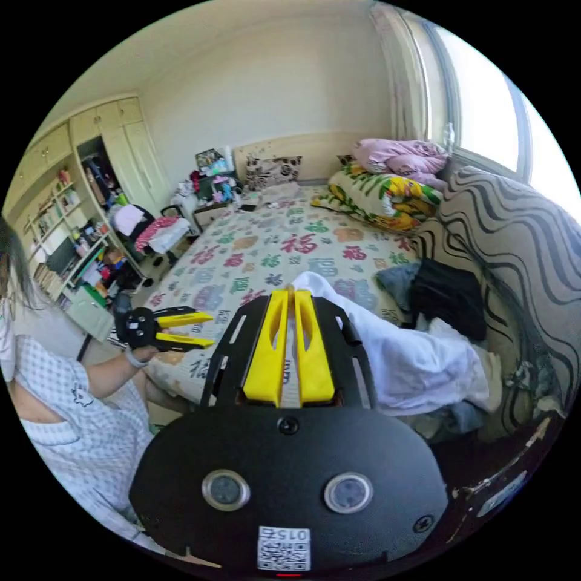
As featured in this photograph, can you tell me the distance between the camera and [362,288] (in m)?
0.71

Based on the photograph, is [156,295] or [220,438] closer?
[220,438]

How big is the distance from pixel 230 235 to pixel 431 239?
1.35 metres

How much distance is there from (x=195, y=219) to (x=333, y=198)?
71.04 inches

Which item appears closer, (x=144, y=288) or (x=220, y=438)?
(x=220, y=438)

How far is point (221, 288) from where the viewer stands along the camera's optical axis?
848 millimetres

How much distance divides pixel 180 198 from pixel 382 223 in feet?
7.64

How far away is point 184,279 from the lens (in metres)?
0.97

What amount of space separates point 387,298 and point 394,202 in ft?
2.08

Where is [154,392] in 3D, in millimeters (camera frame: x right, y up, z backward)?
(-696, -490, -601)

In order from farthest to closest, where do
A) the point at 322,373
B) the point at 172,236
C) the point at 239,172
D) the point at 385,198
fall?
the point at 239,172, the point at 172,236, the point at 385,198, the point at 322,373

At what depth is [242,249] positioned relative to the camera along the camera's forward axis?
1071 millimetres

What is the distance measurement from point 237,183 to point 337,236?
1.66 m

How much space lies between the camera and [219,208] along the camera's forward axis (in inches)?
70.22

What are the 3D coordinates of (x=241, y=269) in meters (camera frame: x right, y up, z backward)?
(-0.293, 0.147, -0.929)

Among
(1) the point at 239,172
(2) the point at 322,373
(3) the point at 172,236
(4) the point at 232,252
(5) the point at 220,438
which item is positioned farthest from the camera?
(1) the point at 239,172

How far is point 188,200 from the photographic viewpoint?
1829 mm

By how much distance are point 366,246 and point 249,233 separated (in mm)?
829

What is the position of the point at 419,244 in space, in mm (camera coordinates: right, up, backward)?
(713, 283, -783)

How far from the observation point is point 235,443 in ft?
0.13

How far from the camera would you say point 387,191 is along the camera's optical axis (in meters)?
0.76

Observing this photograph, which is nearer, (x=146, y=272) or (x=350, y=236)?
(x=350, y=236)

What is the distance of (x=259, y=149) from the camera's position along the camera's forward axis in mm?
1640
